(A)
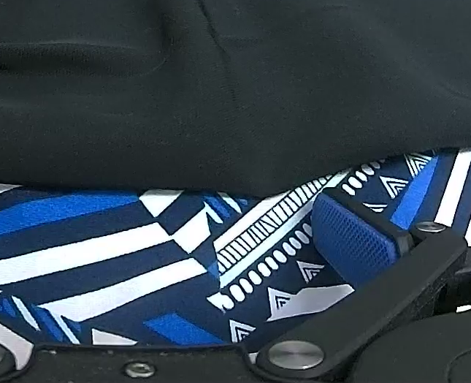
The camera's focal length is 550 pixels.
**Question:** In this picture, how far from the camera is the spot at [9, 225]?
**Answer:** 13.7 cm

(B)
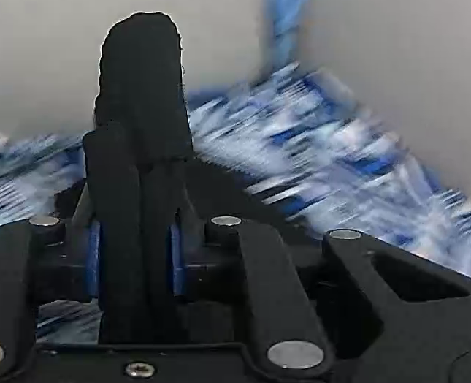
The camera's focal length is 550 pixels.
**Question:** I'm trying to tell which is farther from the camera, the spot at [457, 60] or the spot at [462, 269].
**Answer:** The spot at [457, 60]

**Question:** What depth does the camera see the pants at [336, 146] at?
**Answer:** 44.8 cm

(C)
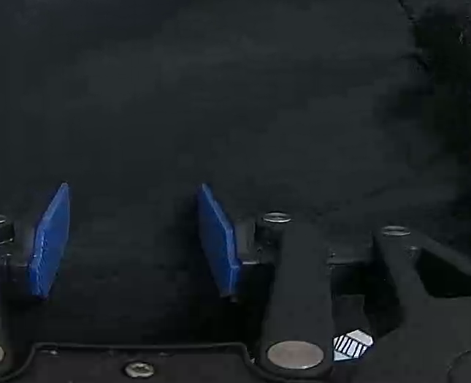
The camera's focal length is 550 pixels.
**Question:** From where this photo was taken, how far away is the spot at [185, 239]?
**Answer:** 15.7 cm

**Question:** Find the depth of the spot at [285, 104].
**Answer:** 19.1 cm

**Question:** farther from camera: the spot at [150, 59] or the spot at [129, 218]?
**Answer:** The spot at [150, 59]

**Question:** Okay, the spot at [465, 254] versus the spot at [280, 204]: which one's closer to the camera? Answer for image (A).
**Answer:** The spot at [465, 254]

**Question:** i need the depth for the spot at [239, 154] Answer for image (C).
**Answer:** 17.6 cm

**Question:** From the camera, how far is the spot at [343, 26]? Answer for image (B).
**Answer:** 49.3 cm

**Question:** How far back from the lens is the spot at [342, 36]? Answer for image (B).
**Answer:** 49.5 cm

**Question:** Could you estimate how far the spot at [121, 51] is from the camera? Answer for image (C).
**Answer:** 19.5 cm

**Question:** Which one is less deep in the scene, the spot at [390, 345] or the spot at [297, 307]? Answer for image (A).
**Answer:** The spot at [390, 345]

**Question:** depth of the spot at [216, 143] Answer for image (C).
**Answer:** 17.7 cm

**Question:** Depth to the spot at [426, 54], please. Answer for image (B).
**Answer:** 46.7 cm

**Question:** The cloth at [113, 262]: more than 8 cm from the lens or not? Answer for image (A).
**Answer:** Yes

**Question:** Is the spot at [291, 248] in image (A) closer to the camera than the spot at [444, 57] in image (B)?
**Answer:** Yes

